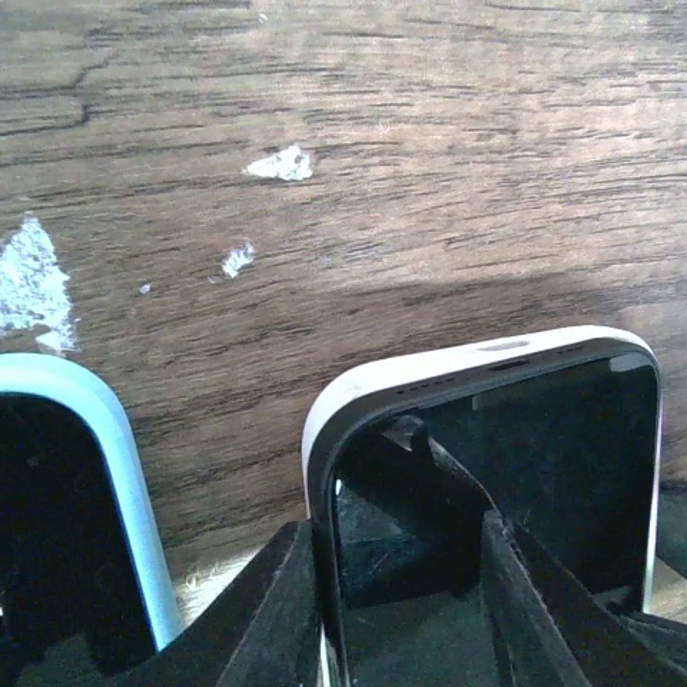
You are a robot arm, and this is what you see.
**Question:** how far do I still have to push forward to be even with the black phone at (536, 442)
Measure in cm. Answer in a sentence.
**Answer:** The forward offset of the black phone at (536, 442) from the gripper's fingertips along the gripper's axis is 1.1 centimetres.

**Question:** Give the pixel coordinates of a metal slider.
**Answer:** I don't see a metal slider.

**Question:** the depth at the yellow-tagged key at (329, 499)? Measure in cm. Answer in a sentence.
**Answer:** I can't find the yellow-tagged key in this picture.

